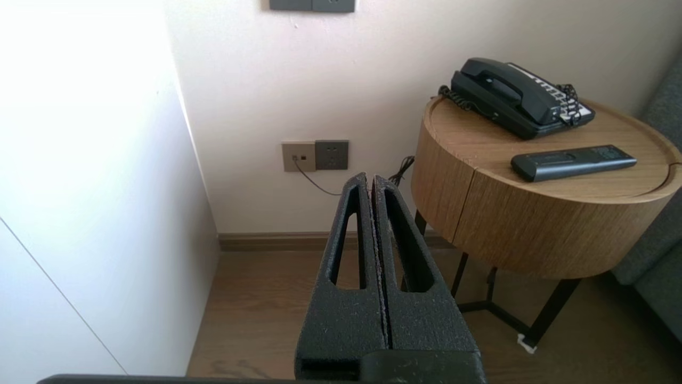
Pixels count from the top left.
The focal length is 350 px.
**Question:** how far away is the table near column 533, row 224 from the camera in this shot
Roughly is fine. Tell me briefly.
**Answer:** Somewhere near 49 cm.

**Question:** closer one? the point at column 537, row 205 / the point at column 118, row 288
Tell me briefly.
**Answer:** The point at column 537, row 205, it seems.

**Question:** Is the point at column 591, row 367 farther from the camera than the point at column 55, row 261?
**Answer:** Yes.

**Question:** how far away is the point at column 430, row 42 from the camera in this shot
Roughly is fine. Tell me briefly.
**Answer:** 76 cm or so.

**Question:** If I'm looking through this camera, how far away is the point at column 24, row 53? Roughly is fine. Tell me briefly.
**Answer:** Somewhere near 39 cm.

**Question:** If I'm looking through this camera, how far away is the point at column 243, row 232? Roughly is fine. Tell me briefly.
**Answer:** 110 cm.

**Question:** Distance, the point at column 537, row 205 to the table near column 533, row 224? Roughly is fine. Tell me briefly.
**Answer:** ~3 cm

